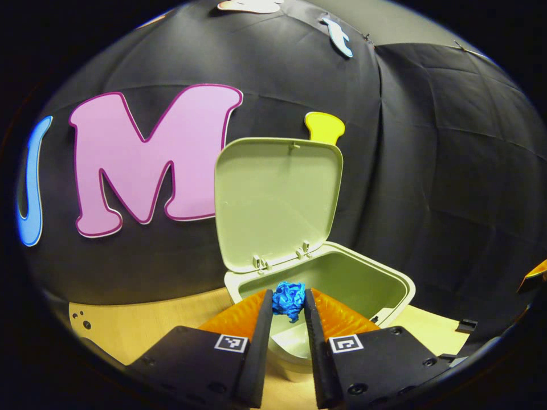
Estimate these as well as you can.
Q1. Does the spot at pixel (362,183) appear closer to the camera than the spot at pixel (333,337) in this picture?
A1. no

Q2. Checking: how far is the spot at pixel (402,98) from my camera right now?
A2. 20.5in

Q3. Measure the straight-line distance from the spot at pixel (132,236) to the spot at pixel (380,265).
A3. 17.0in

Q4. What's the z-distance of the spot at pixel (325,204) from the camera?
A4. 10.7in

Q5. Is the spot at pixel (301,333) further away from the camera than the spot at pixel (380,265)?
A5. yes

